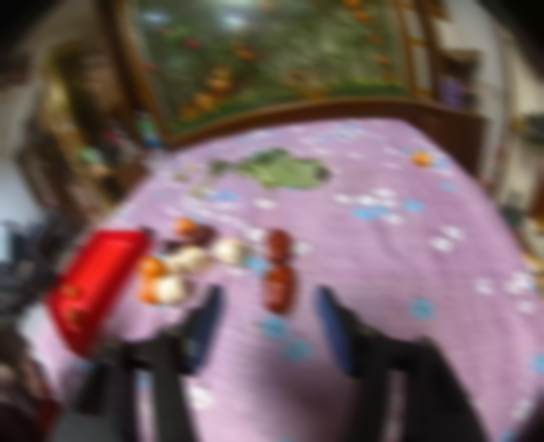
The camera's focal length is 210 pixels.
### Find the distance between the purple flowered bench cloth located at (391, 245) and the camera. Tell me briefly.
The camera is 8.1 in from the purple flowered bench cloth located at (391, 245).

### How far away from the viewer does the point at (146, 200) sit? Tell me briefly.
It's about 19.4 in away.

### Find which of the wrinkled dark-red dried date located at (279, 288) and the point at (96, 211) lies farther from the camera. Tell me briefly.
The point at (96, 211) is the more distant one.

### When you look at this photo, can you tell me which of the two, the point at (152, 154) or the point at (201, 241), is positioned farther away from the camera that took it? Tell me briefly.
It's the point at (152, 154).

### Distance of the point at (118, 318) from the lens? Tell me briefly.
Around 8.6 in.

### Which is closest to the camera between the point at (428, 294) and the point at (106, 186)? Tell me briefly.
The point at (428, 294) is nearer.

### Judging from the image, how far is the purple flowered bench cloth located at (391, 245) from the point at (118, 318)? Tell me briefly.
14.3 in

